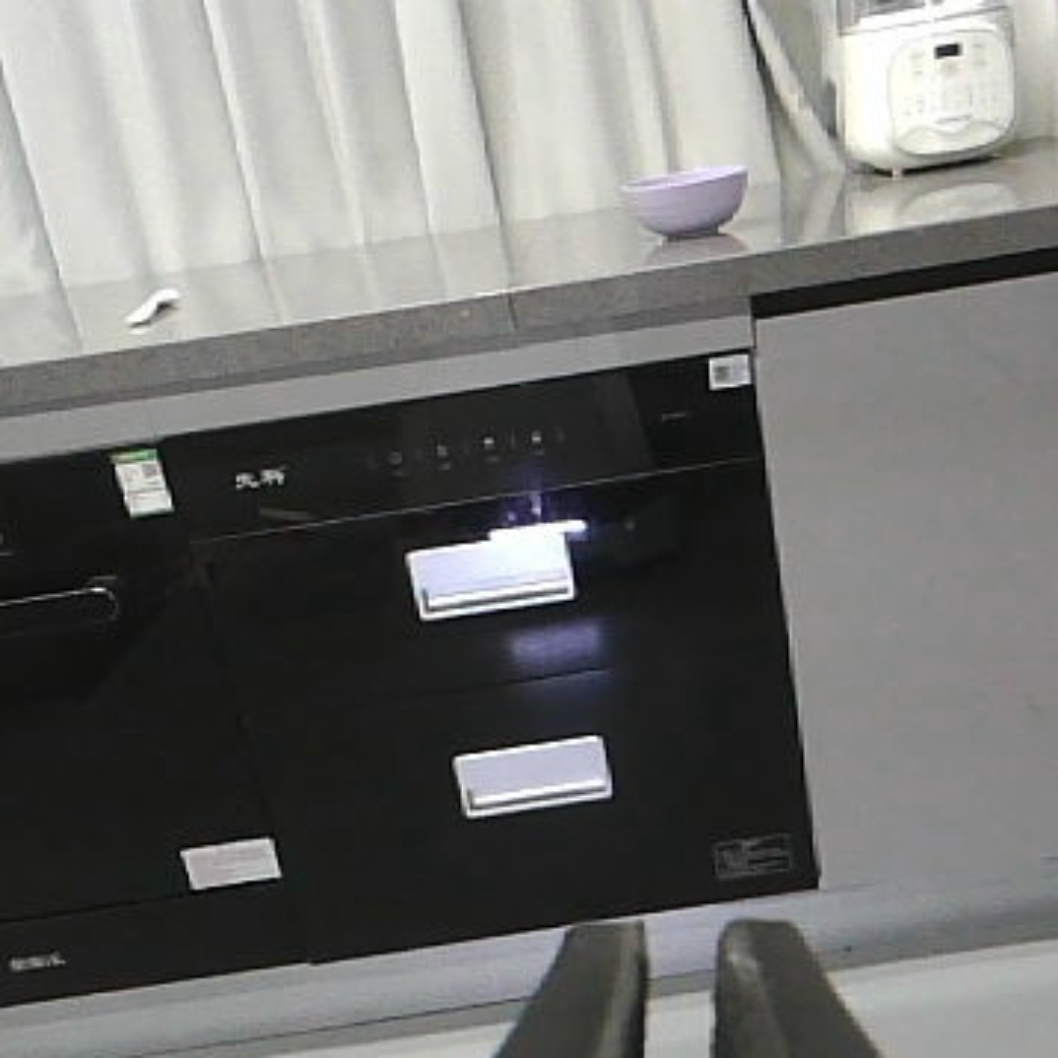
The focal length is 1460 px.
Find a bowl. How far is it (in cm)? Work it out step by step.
Pixel: (687, 202)
Opposite edges: (636, 214), (741, 196)
Apparent size = √((741 - 636)² + (214 - 196)²) = 107 px
Physical size ≈ 10.9 cm
Distance = focal length · physical size / apparent size = 1460 · 10.9 / 107 = 148.7 cm
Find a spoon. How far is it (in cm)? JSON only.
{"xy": [155, 305], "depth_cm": 157.4}
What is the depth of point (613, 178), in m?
1.936
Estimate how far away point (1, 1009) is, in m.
1.682
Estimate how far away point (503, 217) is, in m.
1.959
